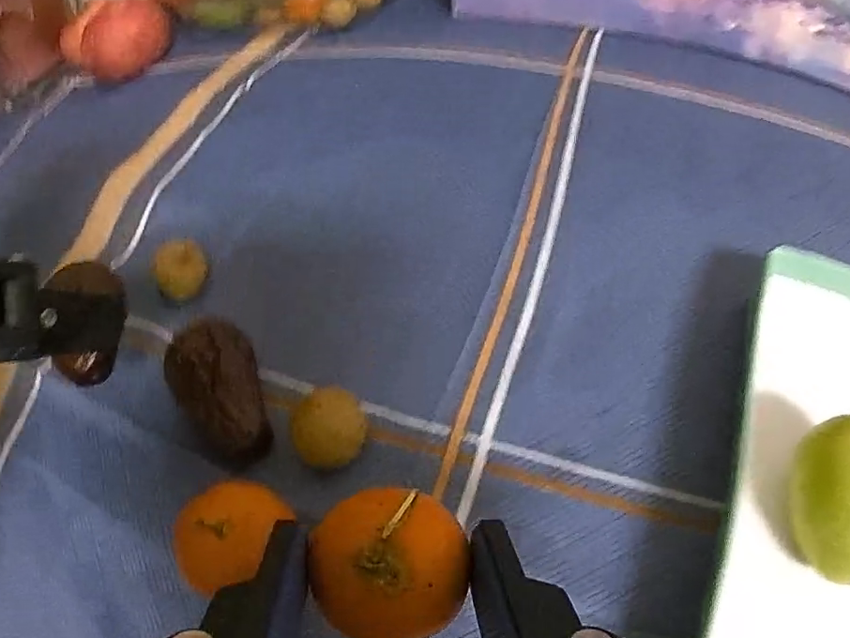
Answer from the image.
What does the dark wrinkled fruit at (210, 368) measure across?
Best guess: 30mm.
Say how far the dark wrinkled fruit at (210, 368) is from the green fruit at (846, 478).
Best guess: 205mm.
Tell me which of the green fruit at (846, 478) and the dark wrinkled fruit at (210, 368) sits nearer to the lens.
Looks like the green fruit.
